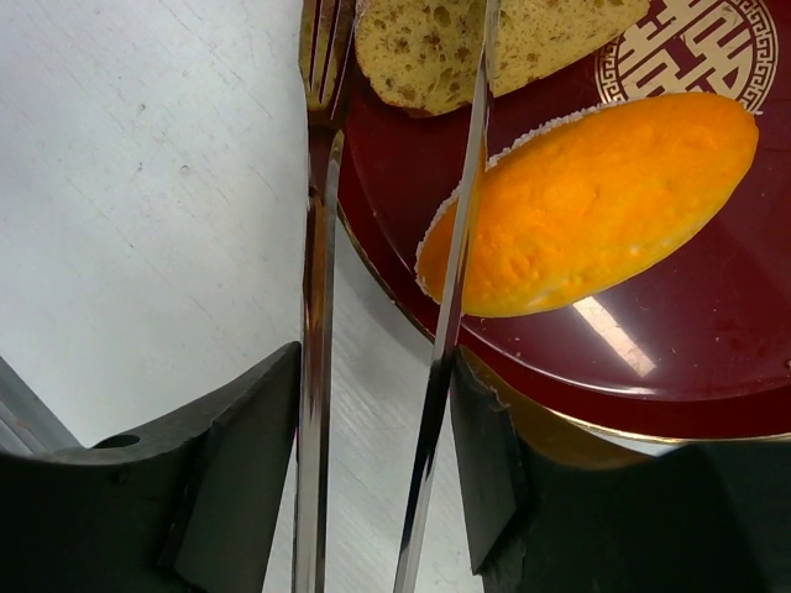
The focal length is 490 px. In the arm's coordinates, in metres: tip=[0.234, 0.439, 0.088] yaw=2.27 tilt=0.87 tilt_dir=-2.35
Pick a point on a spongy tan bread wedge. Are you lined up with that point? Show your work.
Spongy tan bread wedge: at (418, 46)
Where the gripper would land if it went straight down: (398, 336)
Error right in the image ~ 0.011 m
Error up in the image ~ 0.107 m
Image right, in the arm's axes = (cos(yaw), sin(yaw)) = (cos(2.27), sin(2.27)) = (-0.644, 0.765)
Image up, in the arm's axes = (-sin(yaw), cos(yaw)) = (-0.765, -0.644)
Move = error right * image right + error up * image up = 0.011 * (-0.644, 0.765) + 0.107 * (-0.765, -0.644) = (-0.089, -0.060) m
Target = tip + move = (0.234, 0.439) + (-0.089, -0.060) = (0.145, 0.379) m
Length of the move = sqrt((-0.089)**2 + (-0.060)**2) = 0.107 m
Lined up (within 0.02 m)? 0.107 >= 0.02, so no
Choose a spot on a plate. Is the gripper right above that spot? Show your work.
Plate: at (676, 352)
Where the gripper would land if it went straight down: (398, 336)
Error right in the image ~ 0.118 m
Error up in the image ~ -0.004 m
Image right, in the arm's axes = (cos(yaw), sin(yaw)) = (cos(2.27), sin(2.27)) = (-0.644, 0.765)
Image up, in the arm's axes = (-sin(yaw), cos(yaw)) = (-0.765, -0.644)
Move = error right * image right + error up * image up = 0.118 * (-0.644, 0.765) + (-0.004) * (-0.765, -0.644) = (-0.073, 0.093) m
Target = tip + move = (0.234, 0.439) + (-0.073, 0.093) = (0.161, 0.532) m
Length of the move = sqrt((-0.073)**2 + 0.093**2) = 0.118 m
Lined up (within 0.02 m)? 0.118 >= 0.02, so no
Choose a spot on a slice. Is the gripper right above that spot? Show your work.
Slice: at (597, 194)
Where the gripper would land if it went straight down: (398, 336)
Error right in the image ~ 0.068 m
Error up in the image ~ 0.051 m
Image right, in the arm's axes = (cos(yaw), sin(yaw)) = (cos(2.27), sin(2.27)) = (-0.644, 0.765)
Image up, in the arm's axes = (-sin(yaw), cos(yaw)) = (-0.765, -0.644)
Move = error right * image right + error up * image up = 0.068 * (-0.644, 0.765) + 0.051 * (-0.765, -0.644) = (-0.083, 0.019) m
Target = tip + move = (0.234, 0.439) + (-0.083, 0.019) = (0.151, 0.458) m
Length of the move = sqrt((-0.083)**2 + 0.019**2) = 0.085 m
Lined up (within 0.02 m)? 0.085 >= 0.02, so no
